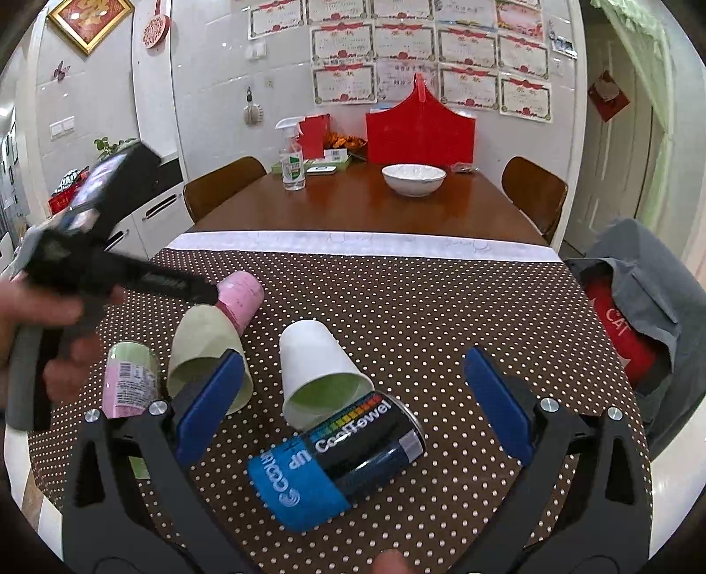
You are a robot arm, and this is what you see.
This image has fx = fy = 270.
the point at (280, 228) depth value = 55.1 cm
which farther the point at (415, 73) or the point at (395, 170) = the point at (415, 73)
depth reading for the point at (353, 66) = 93.6 cm
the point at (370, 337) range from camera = 30.3 cm
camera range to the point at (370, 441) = 14.7 cm
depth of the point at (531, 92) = 84.0 cm
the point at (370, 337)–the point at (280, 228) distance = 34.5 cm
